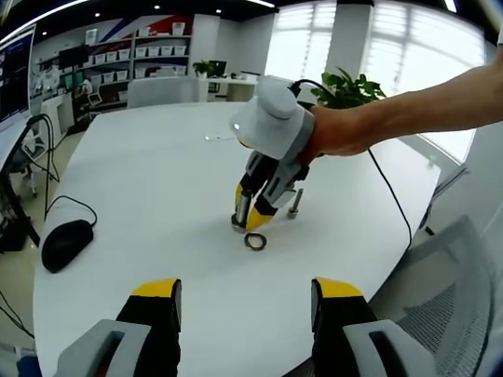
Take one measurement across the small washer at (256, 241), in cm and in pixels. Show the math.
Real span ≈ 3.6 cm
Endpoints: (244, 237), (266, 245)
Apparent span = √((266 - 244)² + (245 - 237)²) = 23 px
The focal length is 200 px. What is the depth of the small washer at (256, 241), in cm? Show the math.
Depth = focal length × real span / apparent span = 200 × 3.6 / 23 = 31.3 cm
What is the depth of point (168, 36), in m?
3.017
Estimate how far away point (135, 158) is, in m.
0.460
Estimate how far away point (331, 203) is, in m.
0.411
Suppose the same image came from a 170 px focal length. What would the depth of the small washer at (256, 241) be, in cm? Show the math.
Depth = focal length × real span / apparent span = 170 × 3.6 / 23 = 26.6 cm
